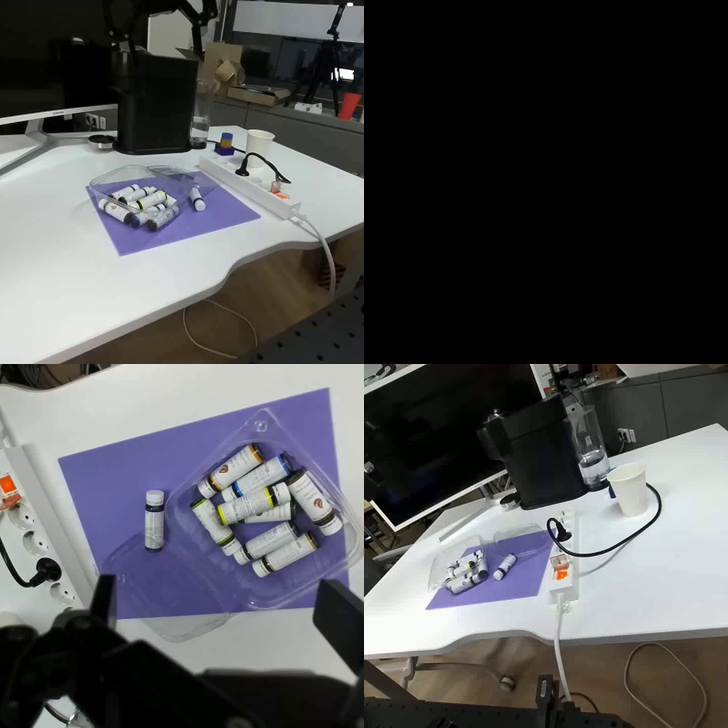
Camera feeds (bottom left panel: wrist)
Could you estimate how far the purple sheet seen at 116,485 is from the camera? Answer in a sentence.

The purple sheet seen at 116,485 sits about 476 mm away.

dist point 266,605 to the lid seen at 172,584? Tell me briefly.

About 131 mm apart.

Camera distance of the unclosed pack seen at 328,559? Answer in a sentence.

The unclosed pack seen at 328,559 sits about 468 mm away.

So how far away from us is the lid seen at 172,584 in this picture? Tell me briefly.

Somewhere near 532 mm.

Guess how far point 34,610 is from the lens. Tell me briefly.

Estimated at 593 mm.

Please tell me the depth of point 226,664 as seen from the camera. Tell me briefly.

About 582 mm.

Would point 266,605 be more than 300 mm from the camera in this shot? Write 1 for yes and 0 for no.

1

